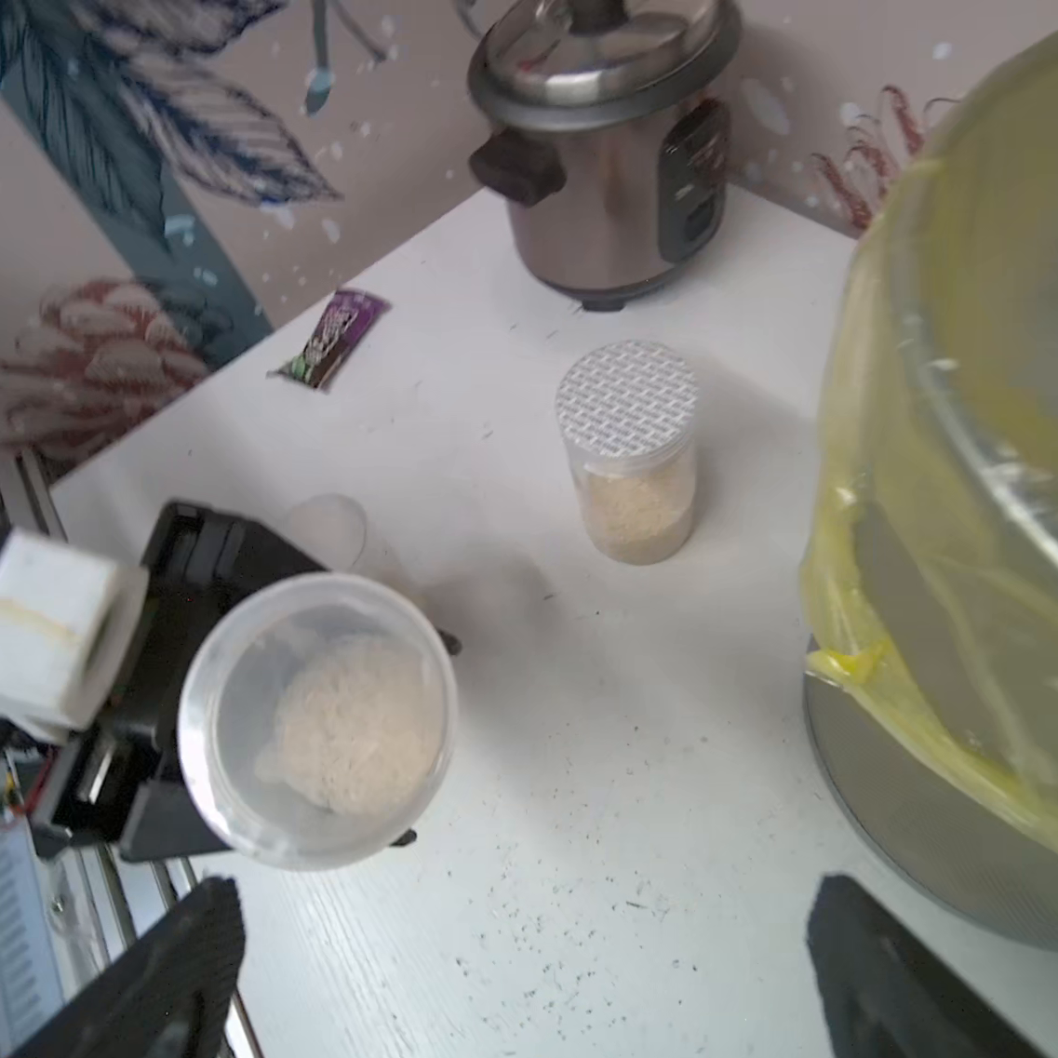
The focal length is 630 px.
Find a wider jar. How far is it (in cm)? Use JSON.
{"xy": [626, 397], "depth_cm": 36.5}
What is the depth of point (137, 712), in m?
0.184
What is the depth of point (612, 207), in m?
0.486
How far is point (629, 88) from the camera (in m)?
0.424
